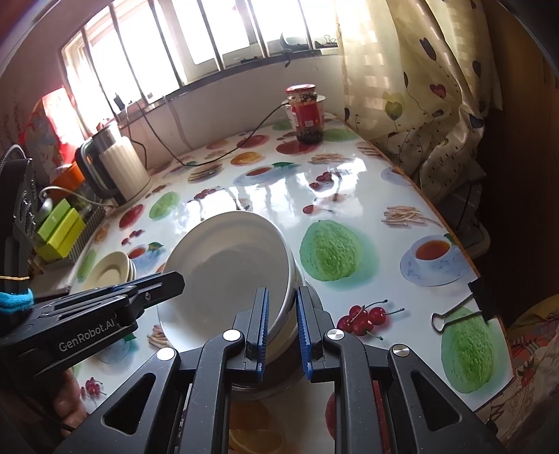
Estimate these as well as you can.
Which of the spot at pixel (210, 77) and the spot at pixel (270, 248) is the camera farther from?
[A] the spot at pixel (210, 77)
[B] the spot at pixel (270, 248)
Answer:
A
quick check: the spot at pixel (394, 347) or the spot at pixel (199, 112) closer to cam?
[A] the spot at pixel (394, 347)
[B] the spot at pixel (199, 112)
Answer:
A
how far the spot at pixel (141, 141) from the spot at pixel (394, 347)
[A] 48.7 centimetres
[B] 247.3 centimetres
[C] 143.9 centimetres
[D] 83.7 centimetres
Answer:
D
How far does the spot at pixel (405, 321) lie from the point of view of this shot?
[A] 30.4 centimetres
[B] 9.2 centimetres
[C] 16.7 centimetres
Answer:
C
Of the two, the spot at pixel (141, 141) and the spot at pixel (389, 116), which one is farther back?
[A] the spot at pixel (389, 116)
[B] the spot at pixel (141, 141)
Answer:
B
